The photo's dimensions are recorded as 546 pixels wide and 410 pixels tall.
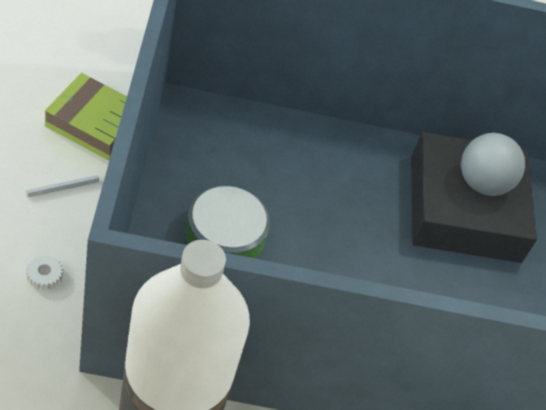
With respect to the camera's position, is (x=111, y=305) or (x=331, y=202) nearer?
(x=111, y=305)

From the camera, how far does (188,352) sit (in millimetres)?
762

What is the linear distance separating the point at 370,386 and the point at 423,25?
1.303 ft

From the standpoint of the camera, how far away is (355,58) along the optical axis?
3.863ft

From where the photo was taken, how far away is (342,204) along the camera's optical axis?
1.179 m

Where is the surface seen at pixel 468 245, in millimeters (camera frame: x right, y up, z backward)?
(211, -43, -1154)

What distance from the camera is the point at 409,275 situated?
1138mm

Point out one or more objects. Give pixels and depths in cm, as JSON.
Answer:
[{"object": "can", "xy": [229, 220], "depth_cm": 109.5}, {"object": "box", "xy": [87, 115], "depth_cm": 115.9}, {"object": "ball", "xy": [492, 164], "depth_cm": 111.3}]

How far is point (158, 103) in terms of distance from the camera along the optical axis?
1199 mm

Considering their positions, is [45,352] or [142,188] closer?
[45,352]

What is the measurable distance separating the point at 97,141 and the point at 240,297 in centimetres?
40.9

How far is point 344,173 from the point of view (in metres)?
1.207

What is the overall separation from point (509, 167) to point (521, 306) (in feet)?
0.490

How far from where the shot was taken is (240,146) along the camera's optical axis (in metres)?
1.204

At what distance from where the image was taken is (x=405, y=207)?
1.193 m

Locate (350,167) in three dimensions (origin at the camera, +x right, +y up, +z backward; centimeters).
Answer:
(8.8, 4.3, -121.4)

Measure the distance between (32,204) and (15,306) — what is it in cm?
12.4
